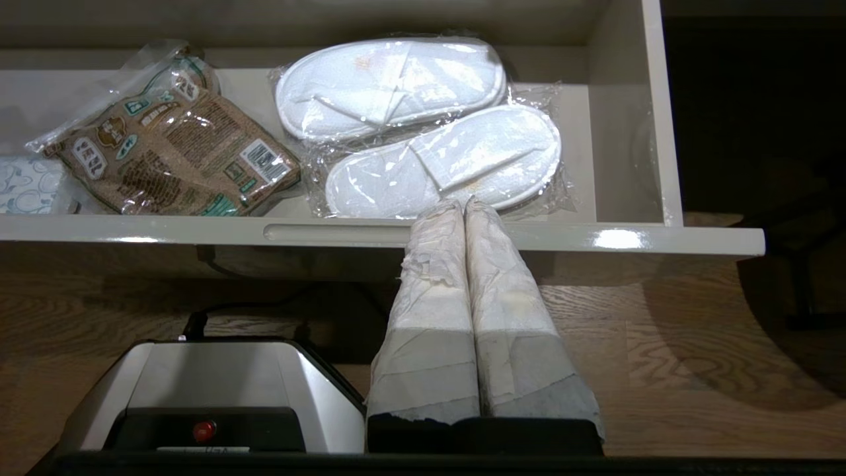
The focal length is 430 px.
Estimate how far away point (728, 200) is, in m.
1.012
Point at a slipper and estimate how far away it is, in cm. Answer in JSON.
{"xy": [362, 86], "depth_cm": 50.8}
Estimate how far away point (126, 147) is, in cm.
49.9
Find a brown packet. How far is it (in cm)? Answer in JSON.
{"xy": [172, 156], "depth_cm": 48.9}
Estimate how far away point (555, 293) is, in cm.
91.9
